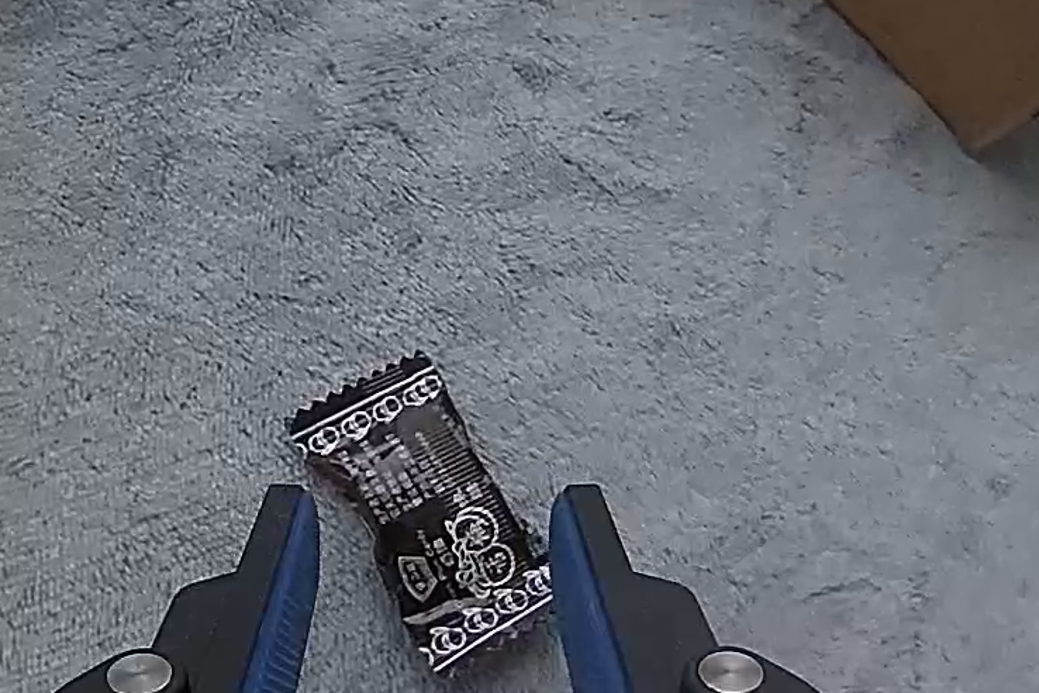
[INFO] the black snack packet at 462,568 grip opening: 21 mm.
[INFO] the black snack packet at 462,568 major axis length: 50 mm.
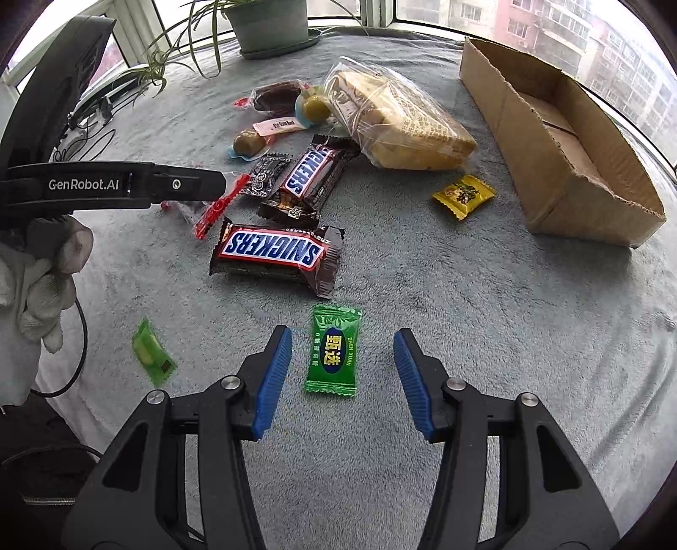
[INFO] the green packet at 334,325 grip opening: 22 mm.
